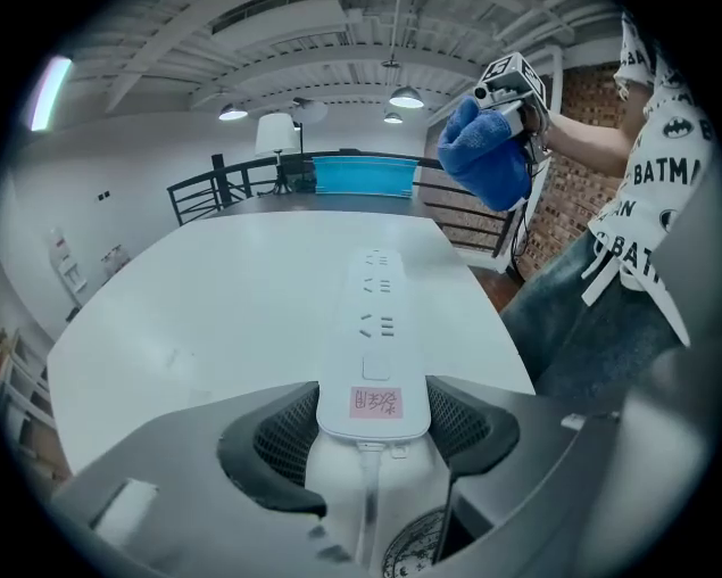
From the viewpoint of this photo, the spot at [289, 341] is 0.133 m away.
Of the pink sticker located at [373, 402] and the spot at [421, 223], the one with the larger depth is the spot at [421, 223].
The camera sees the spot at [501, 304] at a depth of 1.216 m.
